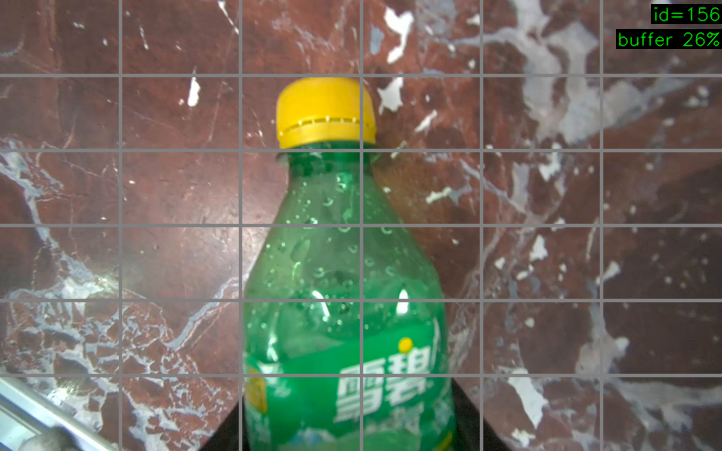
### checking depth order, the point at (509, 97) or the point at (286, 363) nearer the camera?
The point at (286, 363).

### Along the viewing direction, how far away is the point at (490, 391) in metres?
0.113 m.

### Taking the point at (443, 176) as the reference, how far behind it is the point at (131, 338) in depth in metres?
0.027 m.

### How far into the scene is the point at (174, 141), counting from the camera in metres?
0.112 m.

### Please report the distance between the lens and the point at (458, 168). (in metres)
0.101 m.

